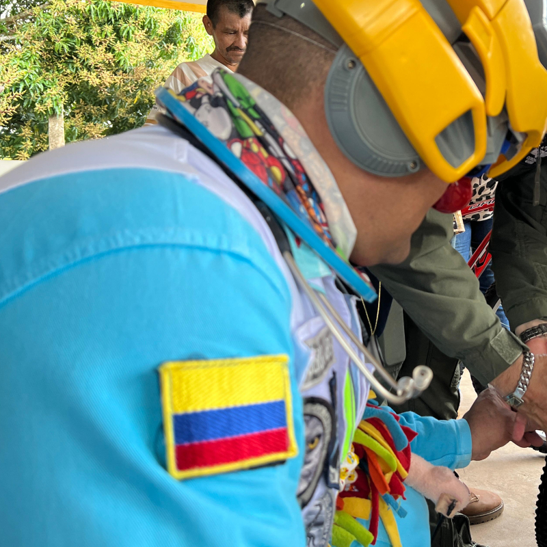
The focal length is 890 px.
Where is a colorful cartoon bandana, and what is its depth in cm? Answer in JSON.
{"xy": [273, 152], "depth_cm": 69.7}
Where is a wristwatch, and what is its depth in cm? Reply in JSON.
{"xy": [522, 381], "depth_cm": 116.4}
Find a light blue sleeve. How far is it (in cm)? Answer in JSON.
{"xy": [439, 439], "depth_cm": 109.6}
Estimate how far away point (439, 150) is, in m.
0.755
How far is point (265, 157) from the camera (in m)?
0.690
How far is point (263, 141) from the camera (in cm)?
69.7
